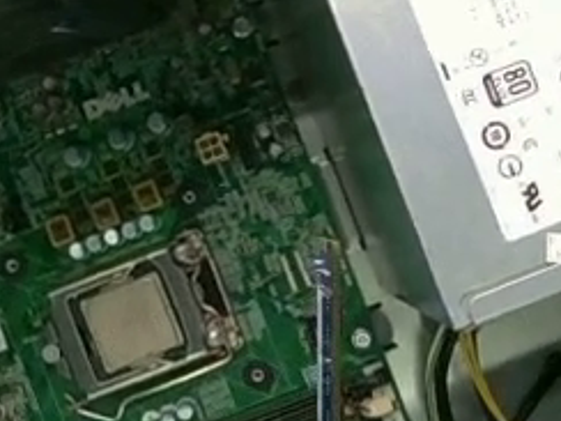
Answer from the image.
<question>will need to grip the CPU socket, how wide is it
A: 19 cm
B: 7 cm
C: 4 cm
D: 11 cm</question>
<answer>B</answer>
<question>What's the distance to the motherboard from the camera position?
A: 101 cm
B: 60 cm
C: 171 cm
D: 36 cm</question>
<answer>D</answer>
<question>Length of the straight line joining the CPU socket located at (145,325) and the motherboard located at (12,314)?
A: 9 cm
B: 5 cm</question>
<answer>B</answer>
